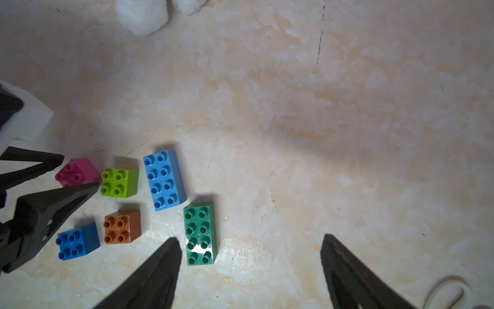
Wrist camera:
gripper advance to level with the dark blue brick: 3.2 inches
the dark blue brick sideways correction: 8.4 inches to the left
